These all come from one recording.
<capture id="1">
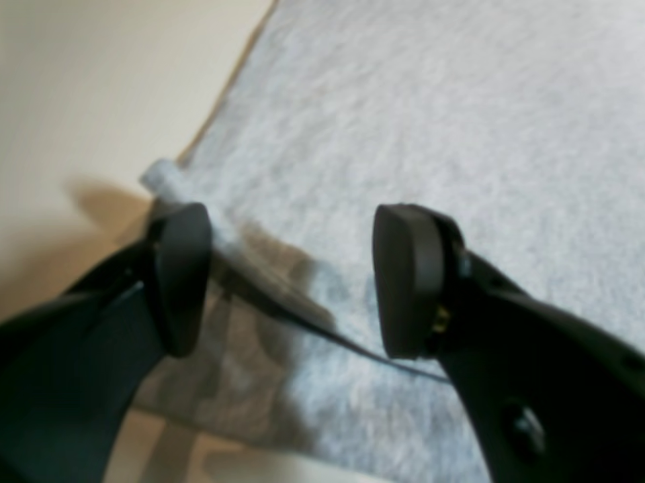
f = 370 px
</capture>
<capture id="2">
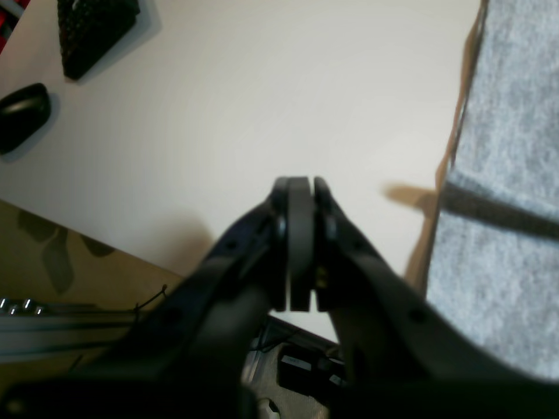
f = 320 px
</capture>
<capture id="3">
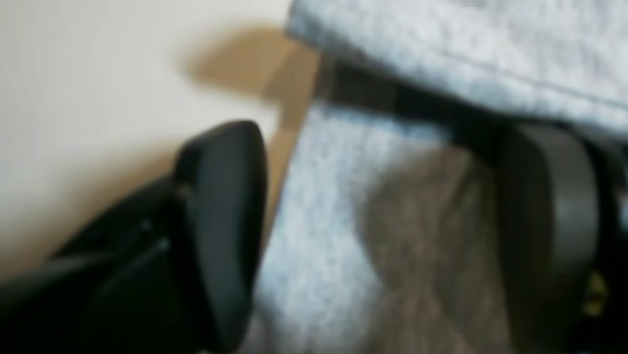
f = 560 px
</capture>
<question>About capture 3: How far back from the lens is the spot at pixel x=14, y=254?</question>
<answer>About 0.147 metres.</answer>
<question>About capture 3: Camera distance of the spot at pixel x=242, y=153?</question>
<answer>About 0.105 metres.</answer>
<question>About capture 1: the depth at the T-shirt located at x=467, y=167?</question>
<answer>About 0.192 metres.</answer>
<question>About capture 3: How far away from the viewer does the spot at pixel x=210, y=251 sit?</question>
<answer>About 0.090 metres.</answer>
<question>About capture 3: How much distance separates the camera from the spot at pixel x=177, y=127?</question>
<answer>About 0.138 metres.</answer>
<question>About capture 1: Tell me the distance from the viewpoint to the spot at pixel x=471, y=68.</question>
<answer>About 0.222 metres.</answer>
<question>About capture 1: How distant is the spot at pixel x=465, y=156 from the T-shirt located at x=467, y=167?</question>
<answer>About 0.007 metres.</answer>
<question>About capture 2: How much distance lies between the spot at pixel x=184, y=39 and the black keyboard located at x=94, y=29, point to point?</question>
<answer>About 0.127 metres.</answer>
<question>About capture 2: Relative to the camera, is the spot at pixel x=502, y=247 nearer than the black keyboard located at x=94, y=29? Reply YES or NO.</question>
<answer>YES.</answer>
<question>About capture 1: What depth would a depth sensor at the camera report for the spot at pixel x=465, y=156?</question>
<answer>About 0.195 metres.</answer>
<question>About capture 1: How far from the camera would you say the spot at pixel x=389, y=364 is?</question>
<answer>About 0.142 metres.</answer>
